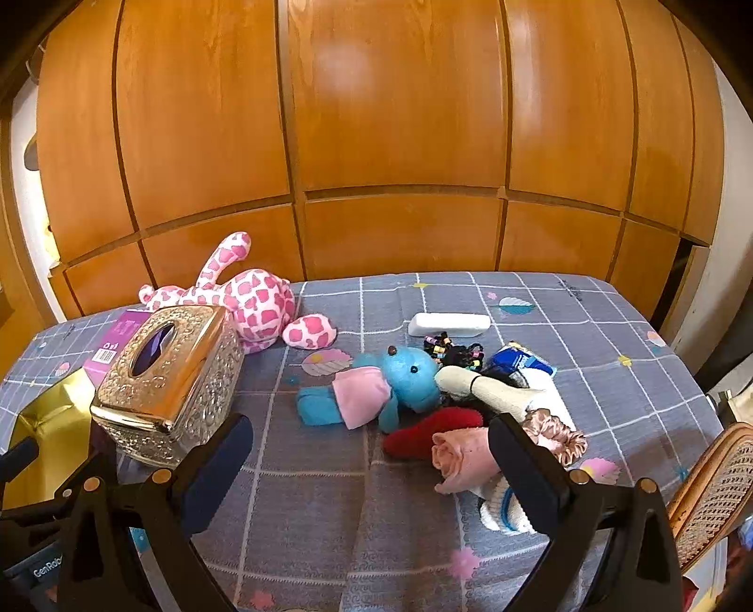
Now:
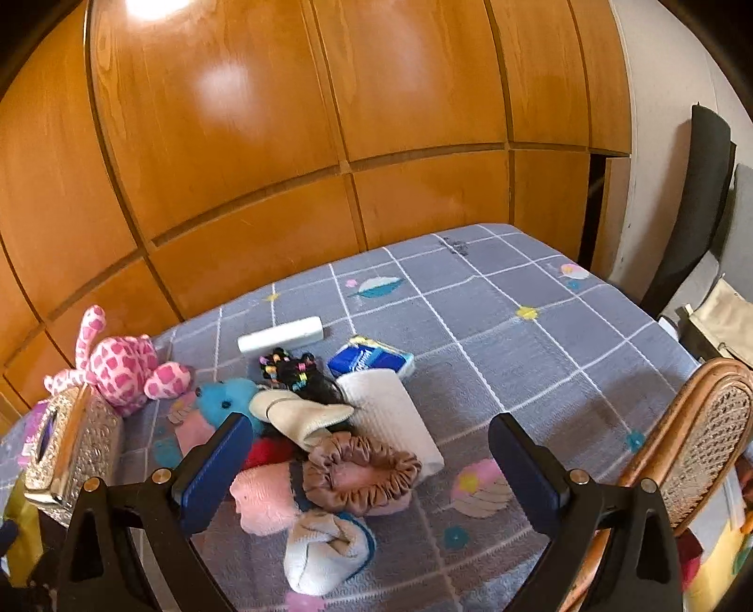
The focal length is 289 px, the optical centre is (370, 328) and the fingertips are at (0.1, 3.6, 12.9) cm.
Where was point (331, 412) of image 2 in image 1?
[532, 395]
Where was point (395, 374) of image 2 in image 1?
[550, 378]
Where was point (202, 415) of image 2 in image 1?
[381, 374]
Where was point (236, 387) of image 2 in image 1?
[421, 356]
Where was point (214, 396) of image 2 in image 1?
[406, 359]
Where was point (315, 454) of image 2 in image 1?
[532, 423]
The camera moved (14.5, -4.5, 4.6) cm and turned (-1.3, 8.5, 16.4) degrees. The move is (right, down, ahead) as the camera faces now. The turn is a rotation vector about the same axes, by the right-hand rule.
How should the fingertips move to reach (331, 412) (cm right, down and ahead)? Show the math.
Same point in image 1: (532, 395)
Lens distortion: too large to triangulate
Estimated depth ~ 19.1 cm
Right of the camera ~ -2.7 cm
Down from the camera ~ 5.8 cm
From the fingertips = (right, down, depth) - fingertips = (-2.7, 5.8, 19.1) - (0.1, 3.6, 12.9) = (-2.8, 2.2, 6.2) cm
Would the fingertips close on that exact spot? no
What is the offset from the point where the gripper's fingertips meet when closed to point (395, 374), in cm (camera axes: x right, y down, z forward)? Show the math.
Same point in image 1: (550, 378)
Lens distortion: too large to triangulate
Estimated depth ~ 25.6 cm
Right of the camera = (x - centre x) * depth / focal length = (395 - 370) * 25.6 / 289 = 2.2 cm
Down from the camera = (y - centre y) * depth / focal length = (374 - 328) * 25.6 / 289 = 4.1 cm
From the fingertips = (right, down, depth) - fingertips = (2.2, 4.1, 25.6) - (0.1, 3.6, 12.9) = (2.1, 0.5, 12.7) cm
Would the fingertips close on that exact spot? no
